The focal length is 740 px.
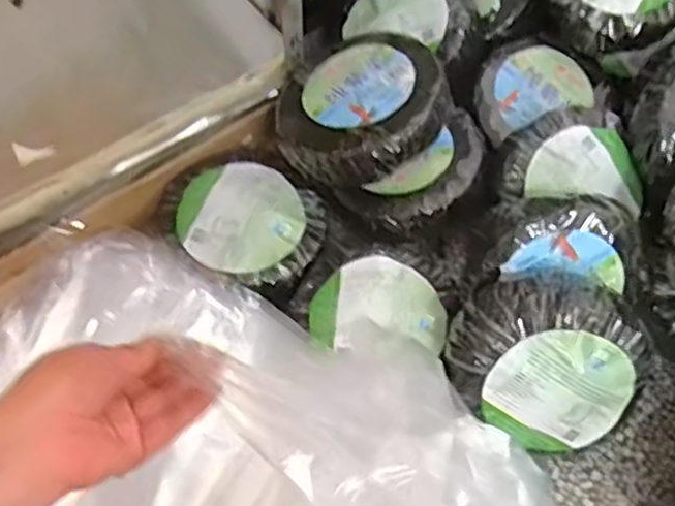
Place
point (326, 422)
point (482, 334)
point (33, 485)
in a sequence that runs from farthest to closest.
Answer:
point (482, 334)
point (326, 422)
point (33, 485)

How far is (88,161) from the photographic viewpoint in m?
0.858

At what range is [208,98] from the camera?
0.908 metres

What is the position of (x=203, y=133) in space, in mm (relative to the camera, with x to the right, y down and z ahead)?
(-165, -147, 909)

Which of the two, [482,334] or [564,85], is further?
[564,85]

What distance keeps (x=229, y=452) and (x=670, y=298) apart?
53.7 cm

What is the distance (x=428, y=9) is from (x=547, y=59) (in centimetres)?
16.9

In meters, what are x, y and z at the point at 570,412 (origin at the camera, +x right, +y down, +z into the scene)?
(0.232, 0.159, 0.734)

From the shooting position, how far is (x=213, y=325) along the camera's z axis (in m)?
0.828

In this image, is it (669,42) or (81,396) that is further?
(669,42)

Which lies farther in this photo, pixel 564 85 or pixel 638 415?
pixel 564 85

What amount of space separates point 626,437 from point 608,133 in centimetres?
35.2

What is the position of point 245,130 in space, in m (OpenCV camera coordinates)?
(-0.118, -0.157, 0.947)

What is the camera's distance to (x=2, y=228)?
0.824m

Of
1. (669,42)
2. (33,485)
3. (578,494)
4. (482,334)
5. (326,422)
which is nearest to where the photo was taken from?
(33,485)

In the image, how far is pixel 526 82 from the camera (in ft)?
3.143

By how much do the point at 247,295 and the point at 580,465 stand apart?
417 millimetres

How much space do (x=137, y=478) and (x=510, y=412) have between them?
15.49 inches

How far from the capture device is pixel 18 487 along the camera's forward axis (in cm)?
36.6

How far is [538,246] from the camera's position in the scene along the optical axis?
754 mm

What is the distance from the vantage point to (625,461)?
81.9 cm

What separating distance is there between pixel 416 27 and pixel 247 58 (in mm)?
235

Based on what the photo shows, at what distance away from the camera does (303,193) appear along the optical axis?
928 mm
